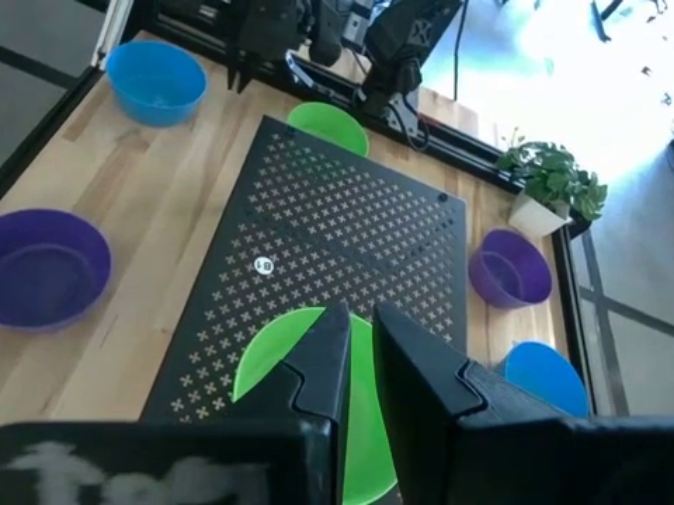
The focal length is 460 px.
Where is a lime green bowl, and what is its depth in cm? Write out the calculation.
Position in the image: (319, 118)
Endpoints: (294, 108), (367, 139)
Size in the image = sqrt((367 - 294)^2 + (139 - 108)^2) = 79 px
Physical size: about 11.0 cm
Distance from the camera = focal length * physical size / size in the image = 460 * 11.0 / 79 = 64.1 cm
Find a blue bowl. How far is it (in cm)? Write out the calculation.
Position in the image: (156, 76)
Endpoints: (113, 84), (205, 84)
Size in the image = 205 - 113 = 92 px
Physical size: about 11.3 cm
Distance from the camera = focal length * physical size / size in the image = 460 * 11.3 / 92 = 56.5 cm
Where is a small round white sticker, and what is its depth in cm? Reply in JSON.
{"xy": [263, 264], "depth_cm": 35.6}
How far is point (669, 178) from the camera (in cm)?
306.3
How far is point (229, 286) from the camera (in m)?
0.336
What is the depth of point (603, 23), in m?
4.173
